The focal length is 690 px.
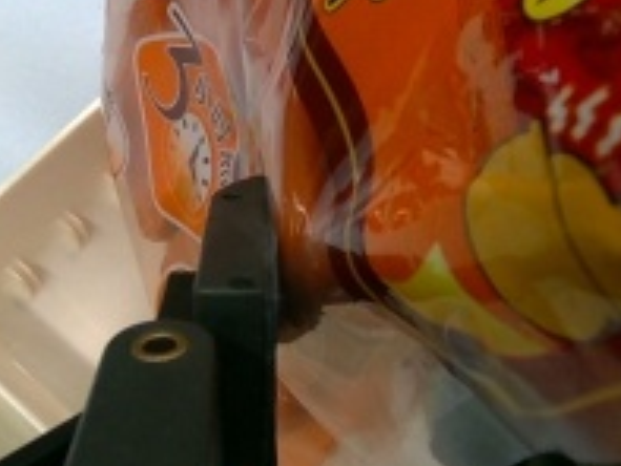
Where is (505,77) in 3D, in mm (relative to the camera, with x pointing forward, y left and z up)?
(50, -14, 11)

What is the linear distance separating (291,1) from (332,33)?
13 mm

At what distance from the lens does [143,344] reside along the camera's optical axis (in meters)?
0.073

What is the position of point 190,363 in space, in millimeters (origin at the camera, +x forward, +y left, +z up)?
(70, 12, -13)

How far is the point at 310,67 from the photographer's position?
7.3 cm

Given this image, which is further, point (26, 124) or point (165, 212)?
point (26, 124)

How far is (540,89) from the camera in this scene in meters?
0.047

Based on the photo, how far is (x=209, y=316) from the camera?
0.256 ft

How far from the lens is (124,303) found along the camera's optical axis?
0.257 m

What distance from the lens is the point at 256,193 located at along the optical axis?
99 mm

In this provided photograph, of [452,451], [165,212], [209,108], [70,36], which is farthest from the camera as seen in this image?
[70,36]

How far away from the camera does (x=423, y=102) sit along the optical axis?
0.195ft

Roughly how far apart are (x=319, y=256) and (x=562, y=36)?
0.037 m

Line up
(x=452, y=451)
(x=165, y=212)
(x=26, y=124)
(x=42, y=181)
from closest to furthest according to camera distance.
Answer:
(x=452, y=451) < (x=165, y=212) < (x=42, y=181) < (x=26, y=124)

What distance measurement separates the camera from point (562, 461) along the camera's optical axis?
71 millimetres

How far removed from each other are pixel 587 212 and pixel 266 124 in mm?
52

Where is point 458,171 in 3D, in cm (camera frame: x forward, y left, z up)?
(5.4, -1.2, 0.5)

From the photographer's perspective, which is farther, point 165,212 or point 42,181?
point 42,181

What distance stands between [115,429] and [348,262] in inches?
1.05

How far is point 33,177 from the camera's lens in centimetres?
22.2

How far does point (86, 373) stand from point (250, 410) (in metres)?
0.181

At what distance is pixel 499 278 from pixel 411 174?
0.042 ft

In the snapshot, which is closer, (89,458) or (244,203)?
(89,458)
